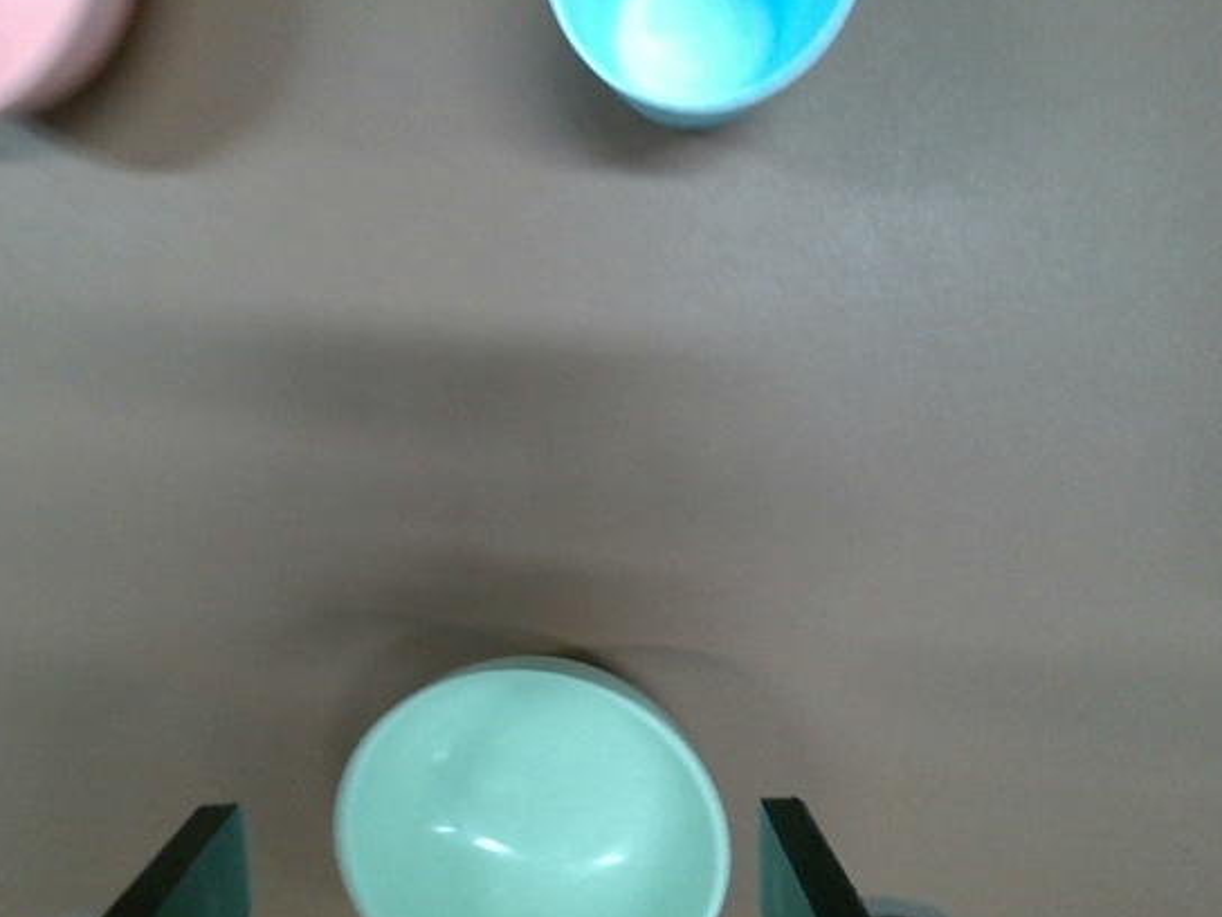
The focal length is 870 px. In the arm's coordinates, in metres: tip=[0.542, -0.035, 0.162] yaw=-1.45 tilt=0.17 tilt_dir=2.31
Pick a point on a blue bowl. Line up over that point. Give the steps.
Blue bowl: at (699, 37)
Going straight down, the gripper lands at: (589, 562)
Gap right in the image ≈ 0.039 m
Gap up in the image ≈ 0.179 m
Image right, in the arm's axes = (cos(yaw), sin(yaw)) = (cos(-1.45), sin(-1.45)) = (0.121, -0.993)
Image up, in the arm's axes = (-sin(yaw), cos(yaw)) = (0.993, 0.121)
Move = gap right · image right + gap up · image up = 0.039 · (0.121, -0.993) + 0.179 · (0.993, 0.121) = (0.182, -0.017) m
Goal = tip + move = (0.542, -0.035) + (0.182, -0.017) = (0.724, -0.052) m
Distance to move = √(0.182² + (-0.017)²) = 0.183 m
Already lined up (within 0.02 m)? 0.183 ≥ 0.02, so no
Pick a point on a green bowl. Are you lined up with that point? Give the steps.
Green bowl: at (535, 850)
Going straight down, the gripper lands at: (589, 562)
Gap right in the image ≈ -0.021 m
Gap up in the image ≈ -0.115 m
Image right, in the arm's axes = (cos(yaw), sin(yaw)) = (cos(-1.45), sin(-1.45)) = (0.121, -0.993)
Image up, in the arm's axes = (-sin(yaw), cos(yaw)) = (0.993, 0.121)
Move = gap right · image right + gap up · image up = -0.021 · (0.121, -0.993) + (-0.115) · (0.993, 0.121) = (-0.117, 0.007) m
Goal = tip + move = (0.542, -0.035) + (-0.117, 0.007) = (0.425, -0.028) m
Distance to move = √((-0.117)² + 0.007²) = 0.117 m
Lined up (within 0.02 m)? 0.117 ≥ 0.02, so no
